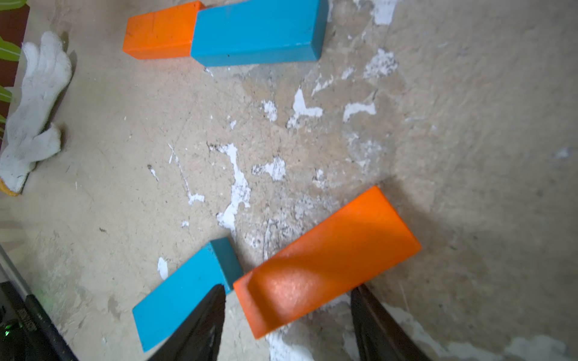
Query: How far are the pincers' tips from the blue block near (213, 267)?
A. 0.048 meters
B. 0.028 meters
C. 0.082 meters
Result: A. 0.048 meters
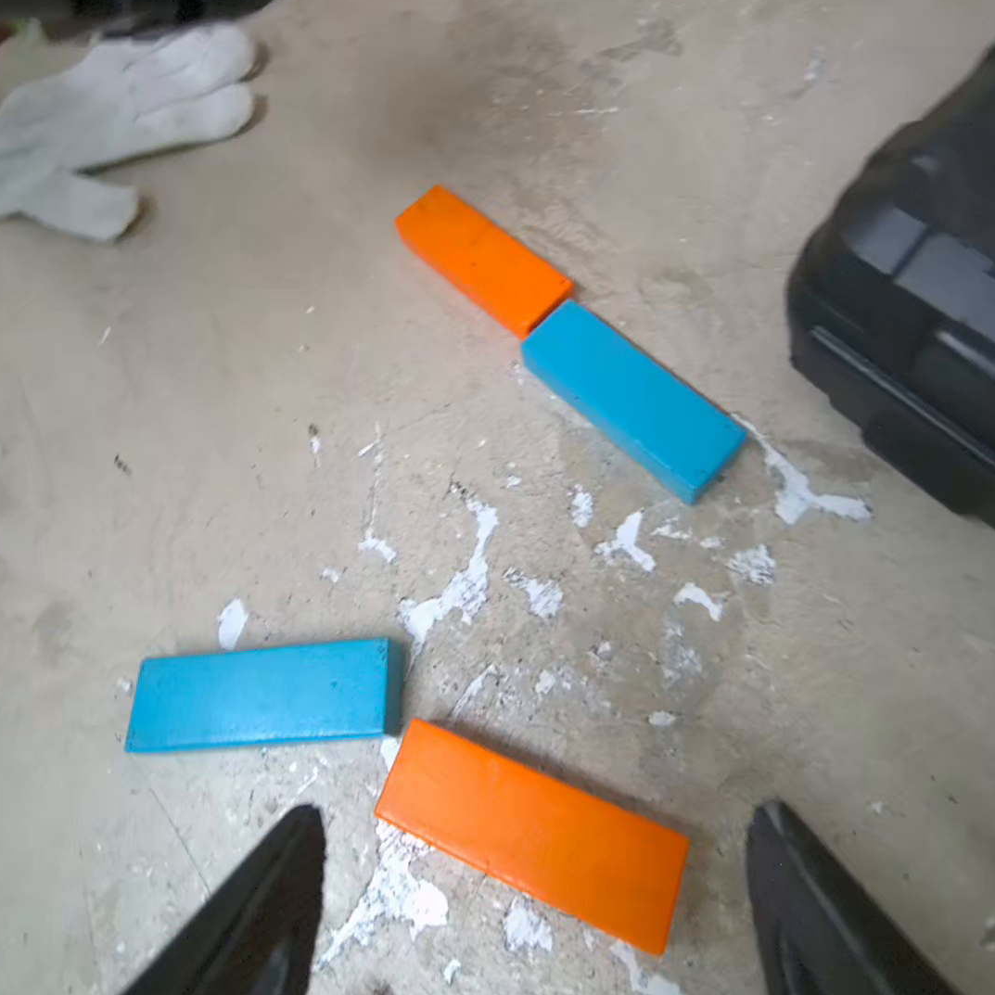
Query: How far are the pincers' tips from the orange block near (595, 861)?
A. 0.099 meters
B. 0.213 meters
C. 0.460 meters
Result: A. 0.099 meters
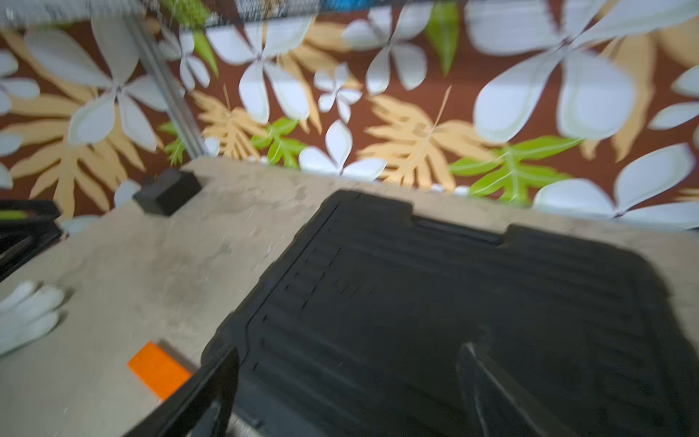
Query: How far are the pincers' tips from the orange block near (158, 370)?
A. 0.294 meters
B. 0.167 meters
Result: A. 0.294 meters
